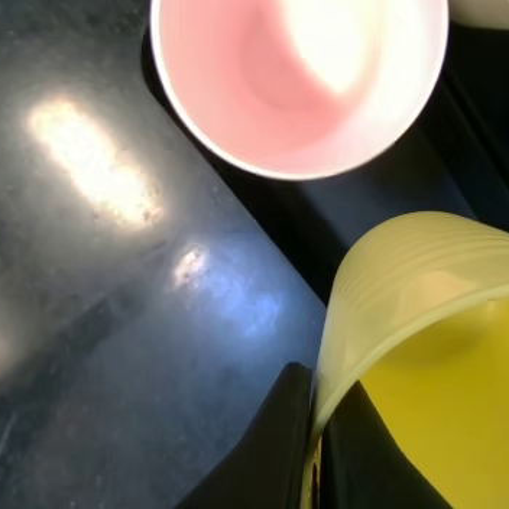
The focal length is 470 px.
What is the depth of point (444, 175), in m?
0.22
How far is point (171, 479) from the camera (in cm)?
26.0
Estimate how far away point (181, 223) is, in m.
0.22
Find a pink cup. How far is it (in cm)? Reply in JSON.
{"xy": [300, 67], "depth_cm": 19.9}
